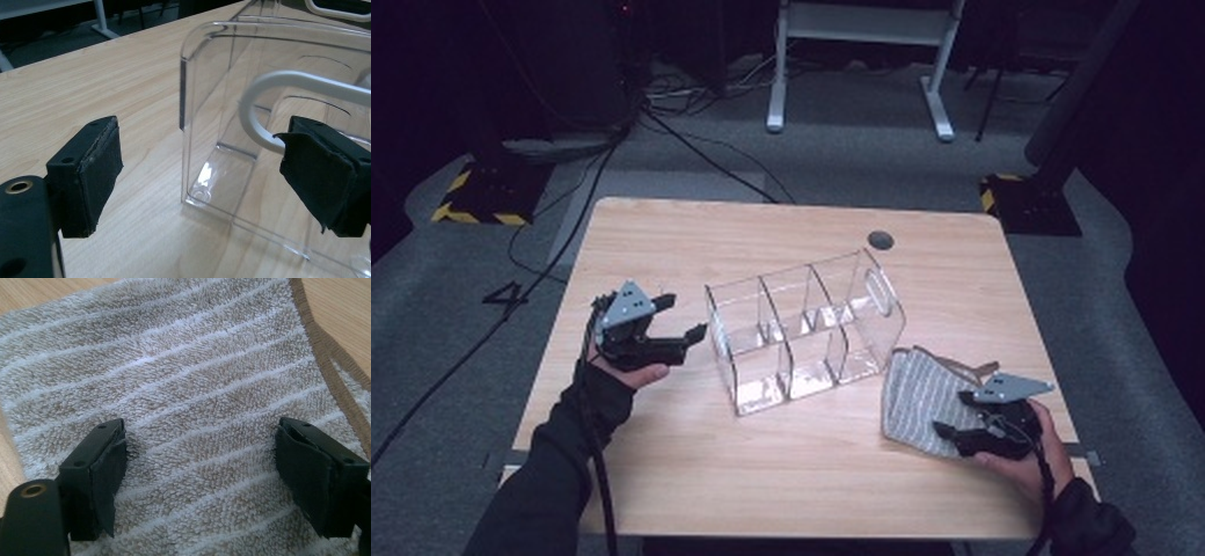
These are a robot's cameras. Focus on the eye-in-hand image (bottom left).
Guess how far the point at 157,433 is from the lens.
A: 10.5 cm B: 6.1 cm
A
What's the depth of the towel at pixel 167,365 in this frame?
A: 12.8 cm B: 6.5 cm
A
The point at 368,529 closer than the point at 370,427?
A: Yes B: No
A
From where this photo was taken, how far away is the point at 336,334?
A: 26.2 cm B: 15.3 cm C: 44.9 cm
B
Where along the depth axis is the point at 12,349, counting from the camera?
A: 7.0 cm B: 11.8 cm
B
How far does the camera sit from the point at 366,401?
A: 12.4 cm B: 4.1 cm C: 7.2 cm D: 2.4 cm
A
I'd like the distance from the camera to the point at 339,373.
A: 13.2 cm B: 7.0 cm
A
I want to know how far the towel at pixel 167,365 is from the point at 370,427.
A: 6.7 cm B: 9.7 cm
B
